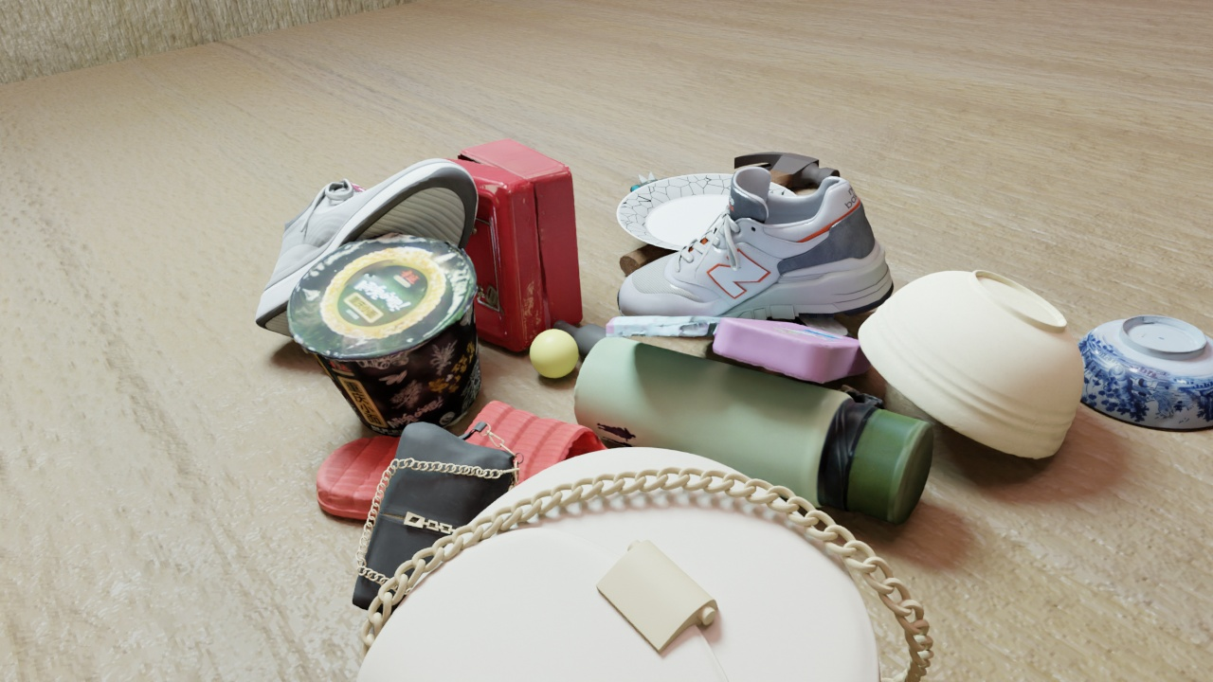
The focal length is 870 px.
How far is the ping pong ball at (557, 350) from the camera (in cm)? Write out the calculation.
Edges: (553, 328), (553, 379)
True span across the view ≈ 4.2 cm
Apparent span = 379 - 328 = 51 px
Depth = focal length × true span / apparent span = 870 × 4.2 / 51 = 71.6 cm
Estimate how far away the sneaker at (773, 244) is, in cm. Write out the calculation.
Edges: (620, 287), (893, 287)
True span across the view ≈ 23.2 cm
Apparent span = 893 - 620 = 273 px
Depth = focal length × true span / apparent span = 870 × 23.2 / 273 = 73.9 cm
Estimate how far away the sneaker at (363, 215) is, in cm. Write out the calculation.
Edges: (257, 306), (477, 194)
True span across the view ≈ 21.4 cm
Apparent span = √((477 - 257)² + (306 - 194)²) = 247 px
Depth = focal length × true span / apparent span = 870 × 21.4 / 247 = 75.4 cm
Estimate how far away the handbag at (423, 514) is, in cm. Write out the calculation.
Edges: (352, 599), (518, 460)
True span across the view ≈ 12.6 cm
Apparent span = √((518 - 352)² + (599 - 460)²) = 217 px
Depth = focal length × true span / apparent span = 870 × 12.6 / 217 = 50.5 cm
